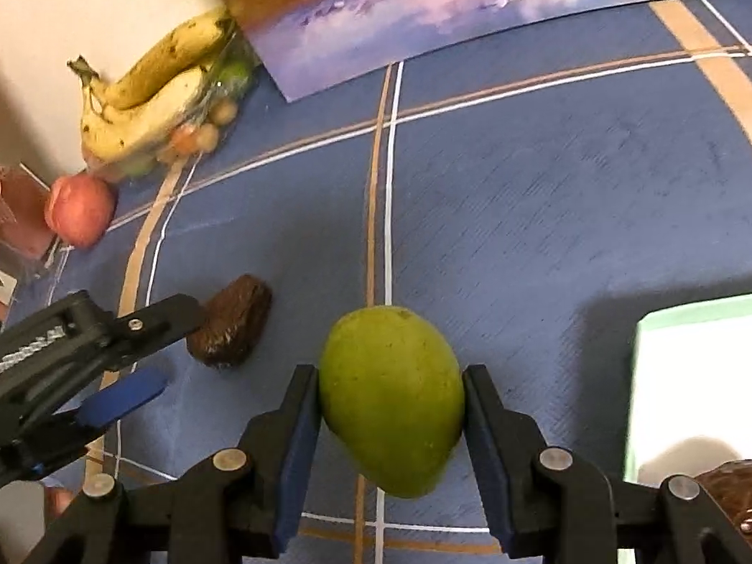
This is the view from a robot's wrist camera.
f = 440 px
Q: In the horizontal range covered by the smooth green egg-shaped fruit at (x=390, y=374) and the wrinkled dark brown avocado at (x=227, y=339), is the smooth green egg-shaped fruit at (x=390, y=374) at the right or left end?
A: right
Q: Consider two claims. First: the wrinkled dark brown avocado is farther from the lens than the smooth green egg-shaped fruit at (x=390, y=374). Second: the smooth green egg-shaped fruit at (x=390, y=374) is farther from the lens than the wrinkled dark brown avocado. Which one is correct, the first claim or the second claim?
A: the first claim
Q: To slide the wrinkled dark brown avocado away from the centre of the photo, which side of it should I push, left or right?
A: right
